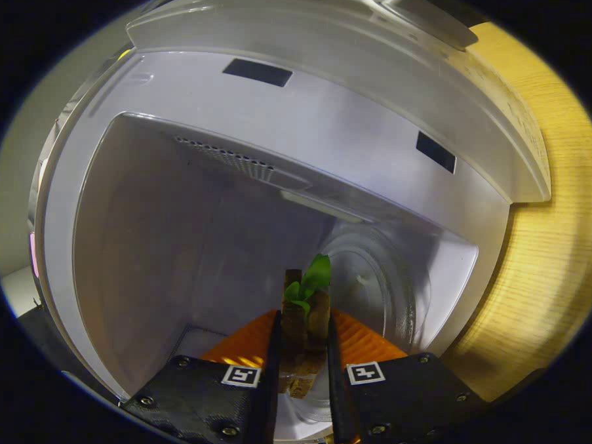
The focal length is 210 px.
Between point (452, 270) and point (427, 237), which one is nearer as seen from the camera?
point (452, 270)

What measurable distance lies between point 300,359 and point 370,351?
1.47 inches

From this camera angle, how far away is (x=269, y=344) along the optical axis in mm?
85

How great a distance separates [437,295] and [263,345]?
3.66 inches

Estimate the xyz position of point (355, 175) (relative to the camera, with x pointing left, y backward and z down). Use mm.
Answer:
(-20, -70, -18)

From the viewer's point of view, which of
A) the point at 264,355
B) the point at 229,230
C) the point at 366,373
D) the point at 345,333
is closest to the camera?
the point at 366,373

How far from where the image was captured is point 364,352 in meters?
0.075

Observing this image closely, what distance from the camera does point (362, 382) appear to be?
0.163 ft

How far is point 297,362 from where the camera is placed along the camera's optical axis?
89mm

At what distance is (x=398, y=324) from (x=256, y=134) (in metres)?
0.133

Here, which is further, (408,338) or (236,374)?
(408,338)

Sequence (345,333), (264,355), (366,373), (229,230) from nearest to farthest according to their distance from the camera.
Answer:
(366,373), (264,355), (345,333), (229,230)

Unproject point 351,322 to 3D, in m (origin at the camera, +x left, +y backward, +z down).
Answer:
(-0.031, -0.108, 0.066)

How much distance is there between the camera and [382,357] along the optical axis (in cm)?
6.9

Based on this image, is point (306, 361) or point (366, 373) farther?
point (306, 361)

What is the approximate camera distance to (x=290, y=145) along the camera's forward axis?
0.066 meters

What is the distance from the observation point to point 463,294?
3.07 inches

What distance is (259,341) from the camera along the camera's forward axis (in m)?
0.088

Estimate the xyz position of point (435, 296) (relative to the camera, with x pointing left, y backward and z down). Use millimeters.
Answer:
(-74, -90, 45)

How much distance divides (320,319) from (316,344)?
0.056ft

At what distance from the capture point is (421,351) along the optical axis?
0.275ft

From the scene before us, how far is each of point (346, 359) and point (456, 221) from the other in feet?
0.276

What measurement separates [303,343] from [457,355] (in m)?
0.104
